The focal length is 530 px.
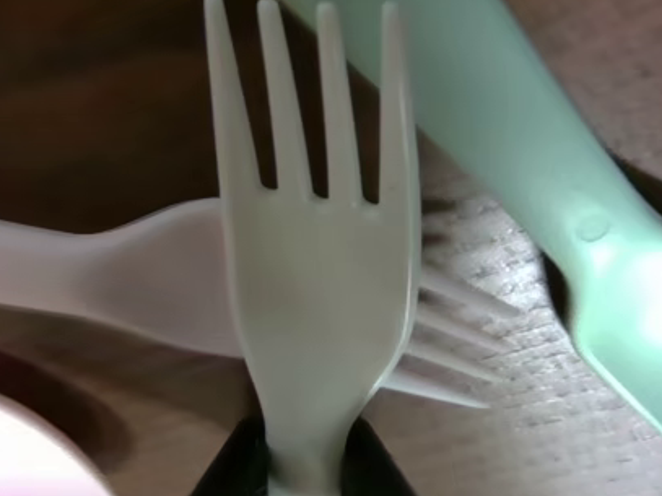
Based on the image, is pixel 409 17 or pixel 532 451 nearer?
pixel 409 17

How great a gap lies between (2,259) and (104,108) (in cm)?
3.0

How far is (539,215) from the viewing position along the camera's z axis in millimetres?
74

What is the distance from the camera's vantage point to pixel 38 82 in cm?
6.6

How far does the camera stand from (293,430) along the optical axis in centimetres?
8.5

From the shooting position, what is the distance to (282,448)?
0.282ft

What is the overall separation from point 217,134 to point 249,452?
4.5 centimetres

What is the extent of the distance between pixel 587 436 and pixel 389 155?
0.216 ft

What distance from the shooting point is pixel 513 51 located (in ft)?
0.210

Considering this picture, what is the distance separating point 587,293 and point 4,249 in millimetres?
87

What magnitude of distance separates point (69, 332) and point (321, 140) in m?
0.054

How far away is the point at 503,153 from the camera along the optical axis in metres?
0.070

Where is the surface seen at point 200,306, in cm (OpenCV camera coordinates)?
(-2.0, 0.9, 7.8)

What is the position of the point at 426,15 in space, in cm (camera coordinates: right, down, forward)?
(1.1, -2.7, 6.1)

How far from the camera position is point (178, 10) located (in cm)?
6.3

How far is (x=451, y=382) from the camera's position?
0.090 meters

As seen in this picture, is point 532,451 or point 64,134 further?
point 532,451

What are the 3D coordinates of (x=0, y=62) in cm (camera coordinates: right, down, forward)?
(-4.3, -2.4, 6.5)

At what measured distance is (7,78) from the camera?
6.6 centimetres

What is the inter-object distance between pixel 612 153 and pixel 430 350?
0.128 feet
